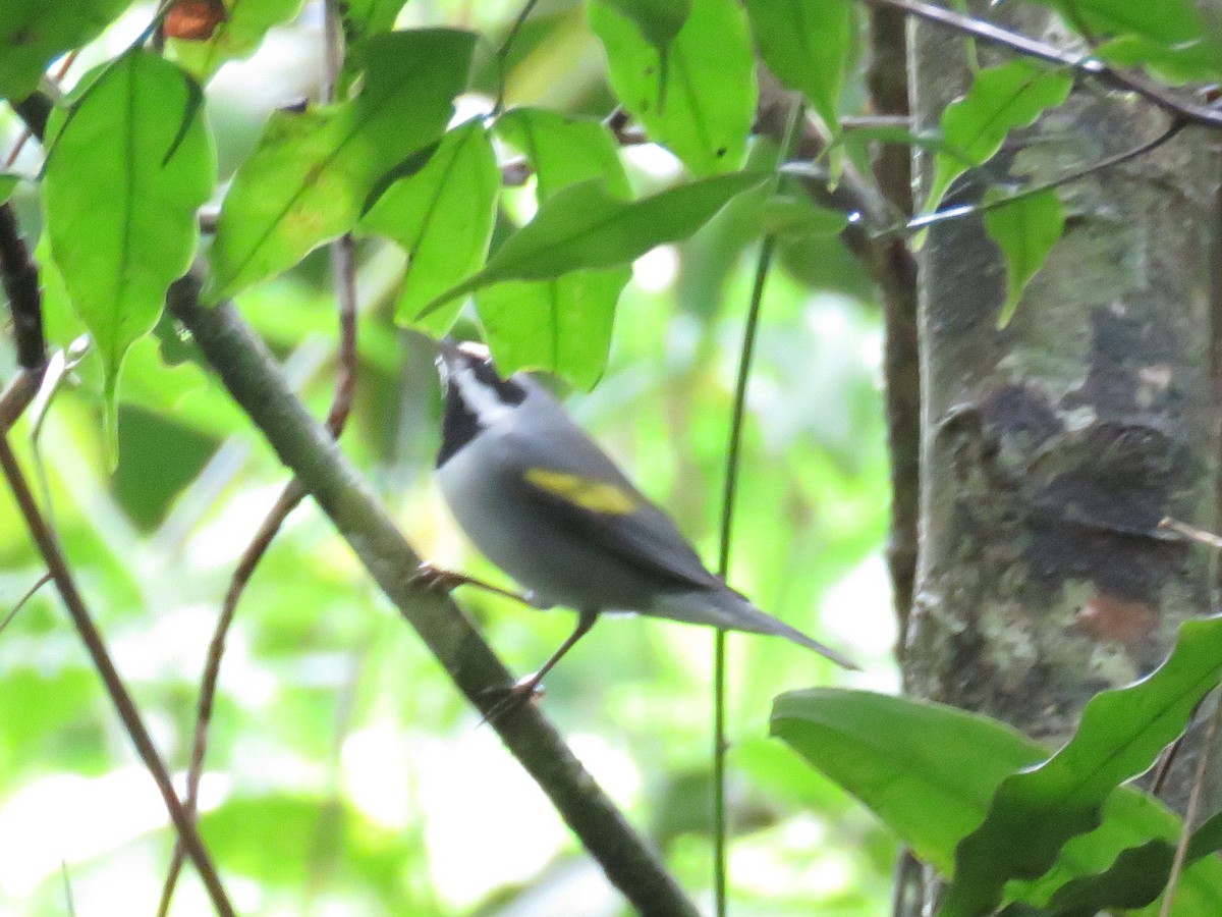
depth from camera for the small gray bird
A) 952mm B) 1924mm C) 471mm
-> C
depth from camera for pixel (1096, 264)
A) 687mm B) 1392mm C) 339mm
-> C
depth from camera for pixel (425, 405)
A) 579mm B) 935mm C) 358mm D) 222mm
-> A
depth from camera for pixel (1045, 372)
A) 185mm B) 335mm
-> B
